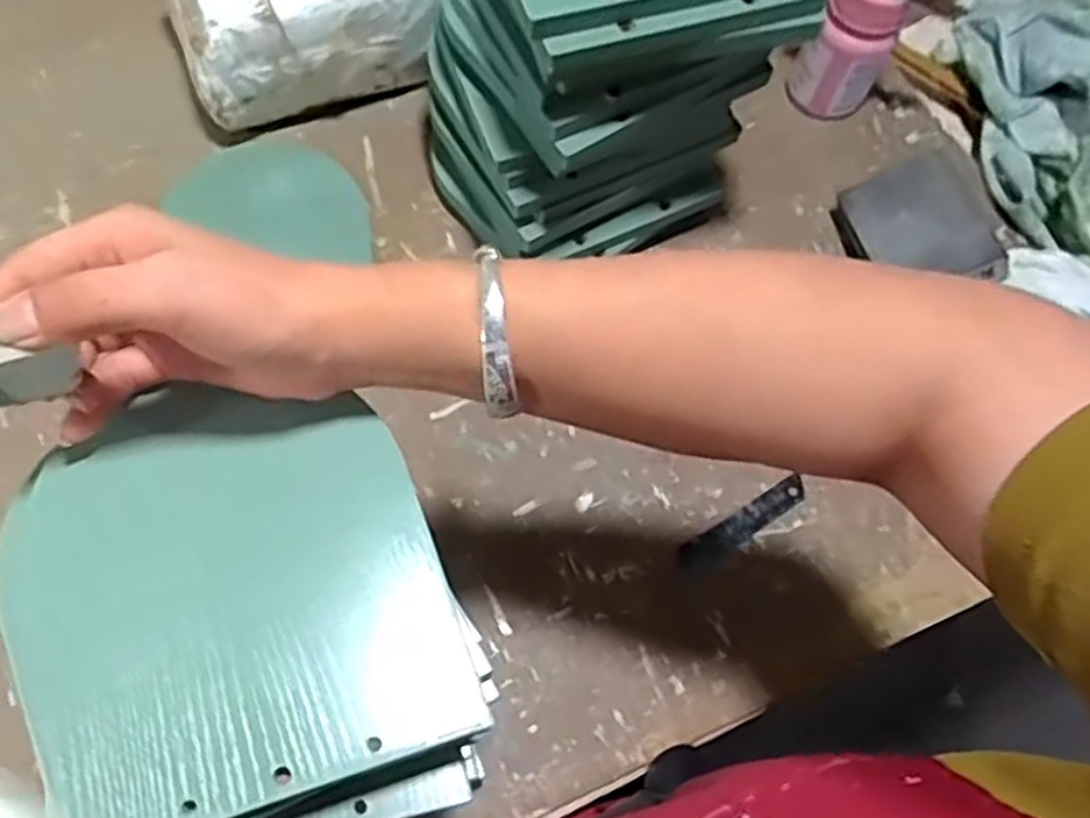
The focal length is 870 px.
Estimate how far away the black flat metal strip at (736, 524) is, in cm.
53.2
